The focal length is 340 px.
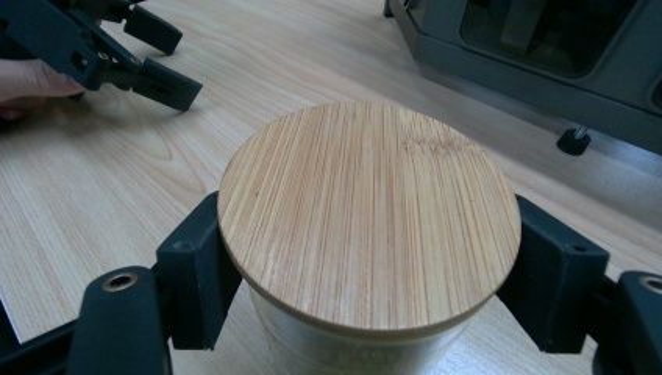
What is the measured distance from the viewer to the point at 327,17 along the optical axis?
13.99 inches

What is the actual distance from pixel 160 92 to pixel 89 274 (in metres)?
0.12

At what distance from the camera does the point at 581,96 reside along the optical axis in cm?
19.8

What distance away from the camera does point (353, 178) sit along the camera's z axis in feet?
0.22

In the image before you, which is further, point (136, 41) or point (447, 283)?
point (136, 41)

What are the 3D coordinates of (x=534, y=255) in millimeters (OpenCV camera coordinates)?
(43, 14, 70)

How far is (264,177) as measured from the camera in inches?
2.61

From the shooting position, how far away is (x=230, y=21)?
35.1 centimetres

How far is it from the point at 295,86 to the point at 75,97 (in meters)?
0.16

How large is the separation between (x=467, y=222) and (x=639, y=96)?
192 millimetres

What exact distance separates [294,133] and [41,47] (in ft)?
0.64

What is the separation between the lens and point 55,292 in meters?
0.15

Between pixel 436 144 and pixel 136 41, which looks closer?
pixel 436 144

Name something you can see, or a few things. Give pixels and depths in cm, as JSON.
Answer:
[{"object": "flat bamboo lid", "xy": [369, 214], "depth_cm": 6.1}]

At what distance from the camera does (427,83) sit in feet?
0.89

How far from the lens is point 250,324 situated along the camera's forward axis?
0.472ft

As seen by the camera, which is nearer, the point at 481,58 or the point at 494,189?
the point at 494,189

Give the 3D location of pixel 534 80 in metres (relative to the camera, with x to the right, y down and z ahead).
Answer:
(0.128, -0.066, 0.210)
